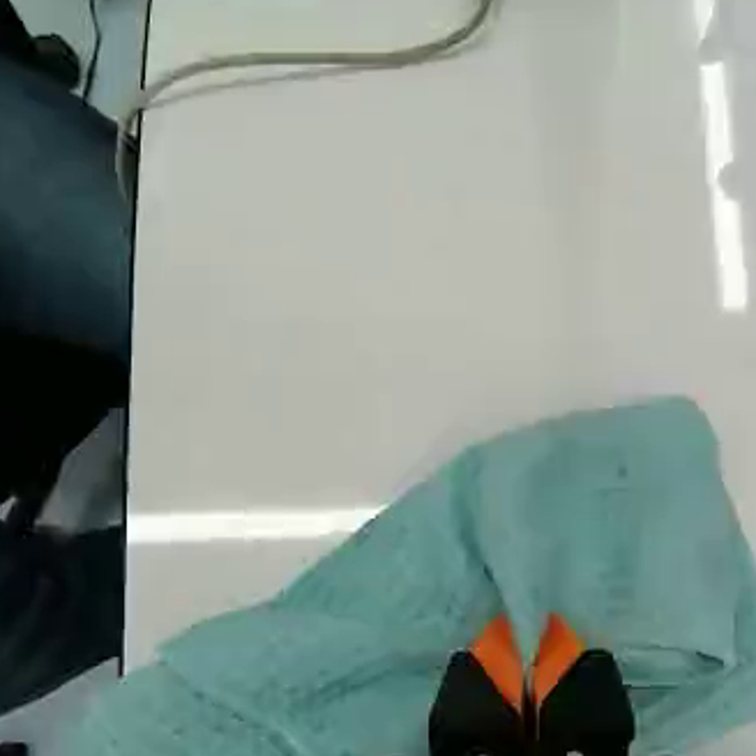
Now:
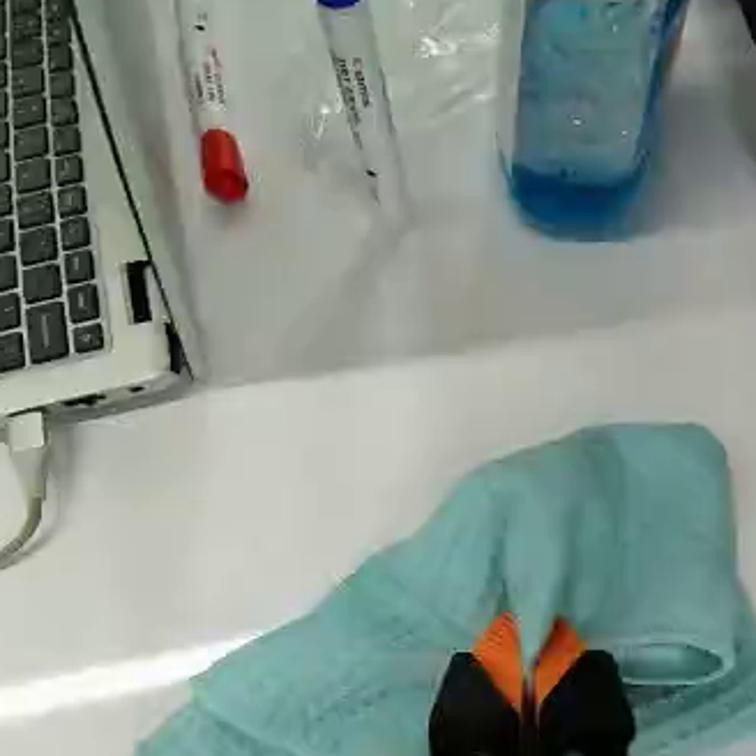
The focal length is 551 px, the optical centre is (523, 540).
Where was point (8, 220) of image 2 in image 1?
out of view
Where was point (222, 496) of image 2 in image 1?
[630, 36]
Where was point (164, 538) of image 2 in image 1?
[580, 59]
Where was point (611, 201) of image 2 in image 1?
out of view
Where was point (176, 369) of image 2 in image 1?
out of view
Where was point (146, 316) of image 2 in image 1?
out of view
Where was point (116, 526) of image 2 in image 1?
[539, 43]
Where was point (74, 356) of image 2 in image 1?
out of view
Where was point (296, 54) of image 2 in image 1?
out of view
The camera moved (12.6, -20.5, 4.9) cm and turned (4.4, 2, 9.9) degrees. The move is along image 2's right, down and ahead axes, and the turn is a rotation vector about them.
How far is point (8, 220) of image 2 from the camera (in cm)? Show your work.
Same point in image 1: out of view, so can't triangulate
Depth by eye ≈ 23.3 cm
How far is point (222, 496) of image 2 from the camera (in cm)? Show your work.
Same point in image 1: (630, 36)
Lens distortion: too large to triangulate
Depth by eye ≈ 22.8 cm
